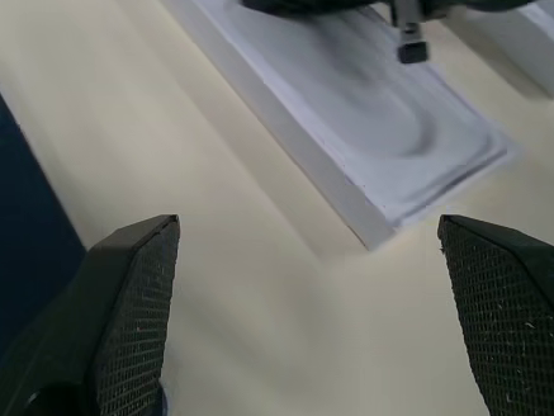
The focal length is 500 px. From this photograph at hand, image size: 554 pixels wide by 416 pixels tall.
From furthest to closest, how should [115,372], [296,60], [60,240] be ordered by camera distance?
[296,60] > [60,240] > [115,372]

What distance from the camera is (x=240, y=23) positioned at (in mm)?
257

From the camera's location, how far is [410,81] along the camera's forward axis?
0.27 meters

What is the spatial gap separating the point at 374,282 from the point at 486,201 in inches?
3.00

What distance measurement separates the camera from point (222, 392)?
0.16 meters

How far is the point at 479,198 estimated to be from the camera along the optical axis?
233mm

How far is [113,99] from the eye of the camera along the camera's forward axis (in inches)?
8.36

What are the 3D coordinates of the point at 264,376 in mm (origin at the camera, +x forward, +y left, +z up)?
(163, 4, -54)

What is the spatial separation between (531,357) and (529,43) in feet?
0.95

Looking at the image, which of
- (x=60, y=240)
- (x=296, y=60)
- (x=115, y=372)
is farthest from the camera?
(x=296, y=60)

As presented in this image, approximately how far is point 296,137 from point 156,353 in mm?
147

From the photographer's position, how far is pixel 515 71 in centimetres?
30.5

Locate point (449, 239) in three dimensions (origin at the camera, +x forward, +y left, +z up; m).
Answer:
(0.099, -0.034, -0.006)

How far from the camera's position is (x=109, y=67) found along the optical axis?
222 mm

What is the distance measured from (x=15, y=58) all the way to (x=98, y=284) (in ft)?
0.60

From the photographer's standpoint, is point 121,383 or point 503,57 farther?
point 503,57

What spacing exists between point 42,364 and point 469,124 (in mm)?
247

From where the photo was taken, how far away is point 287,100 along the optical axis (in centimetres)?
22.1

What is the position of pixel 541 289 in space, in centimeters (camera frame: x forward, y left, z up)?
(7.0, -3.7, -1.1)

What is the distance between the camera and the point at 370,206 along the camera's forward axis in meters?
0.21

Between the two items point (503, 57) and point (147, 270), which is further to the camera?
point (503, 57)
